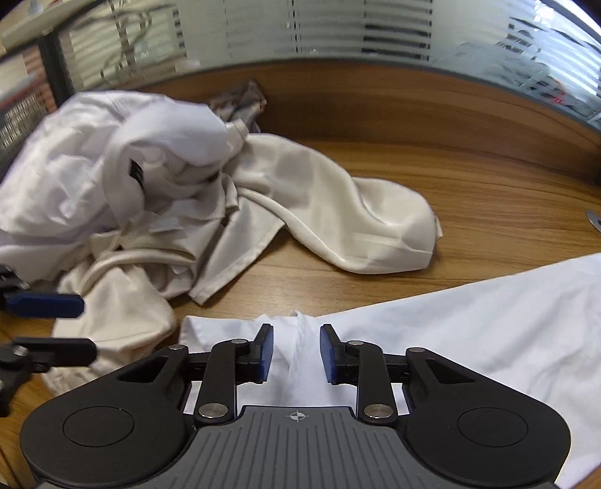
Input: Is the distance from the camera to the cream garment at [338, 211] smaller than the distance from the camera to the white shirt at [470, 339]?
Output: No.
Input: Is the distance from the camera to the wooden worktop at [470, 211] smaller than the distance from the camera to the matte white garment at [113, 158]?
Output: No.
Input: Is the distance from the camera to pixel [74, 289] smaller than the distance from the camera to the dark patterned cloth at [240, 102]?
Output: Yes.
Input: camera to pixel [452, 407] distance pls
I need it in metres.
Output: About 0.055 metres.
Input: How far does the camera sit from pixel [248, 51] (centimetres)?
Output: About 34.3 centimetres.
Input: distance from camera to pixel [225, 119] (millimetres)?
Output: About 376 millimetres.
